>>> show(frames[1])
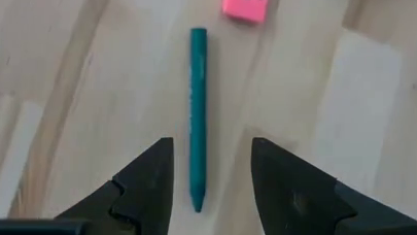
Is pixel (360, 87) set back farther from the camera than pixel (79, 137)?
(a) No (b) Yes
b
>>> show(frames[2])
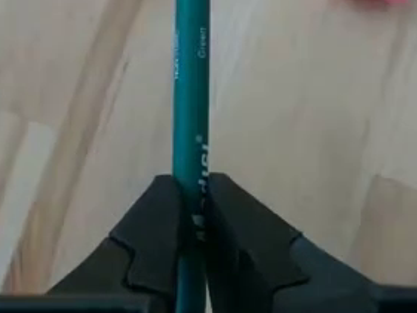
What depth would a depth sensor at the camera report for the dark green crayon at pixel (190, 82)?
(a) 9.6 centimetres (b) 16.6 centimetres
a
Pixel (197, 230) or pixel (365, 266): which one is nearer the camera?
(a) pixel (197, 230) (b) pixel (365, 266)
a
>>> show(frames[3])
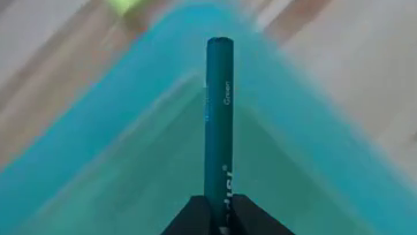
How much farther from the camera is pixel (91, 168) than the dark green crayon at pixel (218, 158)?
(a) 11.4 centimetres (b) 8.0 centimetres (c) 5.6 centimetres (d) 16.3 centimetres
a
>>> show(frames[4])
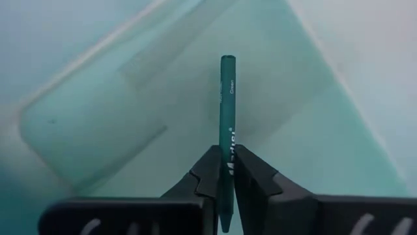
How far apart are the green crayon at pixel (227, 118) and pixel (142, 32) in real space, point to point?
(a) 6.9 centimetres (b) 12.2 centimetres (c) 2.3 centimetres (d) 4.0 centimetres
a
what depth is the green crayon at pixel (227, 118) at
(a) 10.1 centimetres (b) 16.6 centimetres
a
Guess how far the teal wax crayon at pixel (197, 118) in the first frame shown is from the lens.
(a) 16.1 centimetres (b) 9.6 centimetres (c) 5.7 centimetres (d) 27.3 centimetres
a
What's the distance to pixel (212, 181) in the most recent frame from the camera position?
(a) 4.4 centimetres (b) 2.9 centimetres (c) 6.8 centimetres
c
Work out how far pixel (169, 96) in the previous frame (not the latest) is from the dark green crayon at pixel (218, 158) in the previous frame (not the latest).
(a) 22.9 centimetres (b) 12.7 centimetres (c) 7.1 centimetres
b
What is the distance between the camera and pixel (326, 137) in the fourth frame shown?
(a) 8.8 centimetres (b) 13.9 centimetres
b
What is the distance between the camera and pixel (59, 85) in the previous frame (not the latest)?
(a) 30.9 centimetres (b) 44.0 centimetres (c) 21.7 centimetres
c
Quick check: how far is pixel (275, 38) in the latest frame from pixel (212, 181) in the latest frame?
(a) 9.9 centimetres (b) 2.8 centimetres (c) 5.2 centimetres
a
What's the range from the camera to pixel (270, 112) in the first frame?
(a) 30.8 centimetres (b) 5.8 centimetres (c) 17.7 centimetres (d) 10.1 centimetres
c
